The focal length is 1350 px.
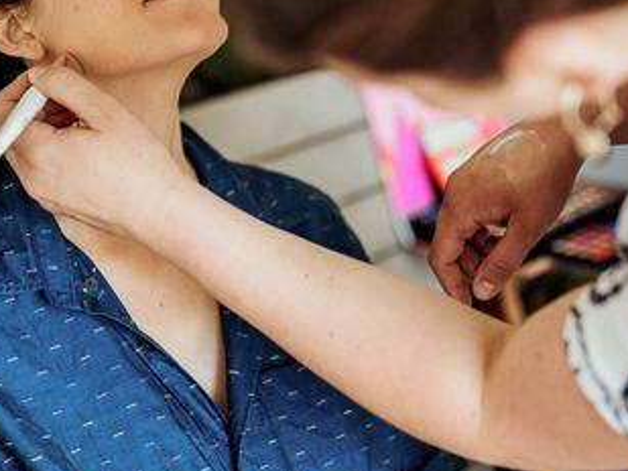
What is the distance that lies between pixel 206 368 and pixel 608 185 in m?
1.20

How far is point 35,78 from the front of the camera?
125 cm

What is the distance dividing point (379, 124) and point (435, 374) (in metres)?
1.53

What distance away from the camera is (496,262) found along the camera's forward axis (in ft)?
4.60

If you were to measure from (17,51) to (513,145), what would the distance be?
59 cm

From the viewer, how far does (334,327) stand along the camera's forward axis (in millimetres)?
1046

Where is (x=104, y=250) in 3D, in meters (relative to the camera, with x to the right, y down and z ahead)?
(-0.23, 0.02, 1.50)

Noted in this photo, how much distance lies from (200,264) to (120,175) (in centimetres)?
12

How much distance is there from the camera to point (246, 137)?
237cm

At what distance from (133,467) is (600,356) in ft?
2.04

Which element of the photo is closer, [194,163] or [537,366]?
[537,366]

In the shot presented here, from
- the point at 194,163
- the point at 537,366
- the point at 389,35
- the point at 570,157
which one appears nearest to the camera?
the point at 389,35

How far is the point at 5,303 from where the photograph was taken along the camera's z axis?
1.39 meters

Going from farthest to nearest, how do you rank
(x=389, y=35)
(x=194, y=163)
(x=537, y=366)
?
(x=194, y=163), (x=537, y=366), (x=389, y=35)

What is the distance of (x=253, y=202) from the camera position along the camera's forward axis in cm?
168

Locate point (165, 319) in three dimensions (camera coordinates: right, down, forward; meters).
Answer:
(-0.17, 0.09, 1.52)

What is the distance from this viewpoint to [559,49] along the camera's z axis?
77 cm

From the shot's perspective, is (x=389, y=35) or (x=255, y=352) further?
(x=255, y=352)

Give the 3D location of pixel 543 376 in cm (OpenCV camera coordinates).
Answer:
(16, 10, 94)

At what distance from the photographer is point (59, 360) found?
4.54 feet

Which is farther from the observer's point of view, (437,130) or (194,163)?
(437,130)

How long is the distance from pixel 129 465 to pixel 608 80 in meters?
0.74

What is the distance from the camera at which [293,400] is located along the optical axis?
152 centimetres
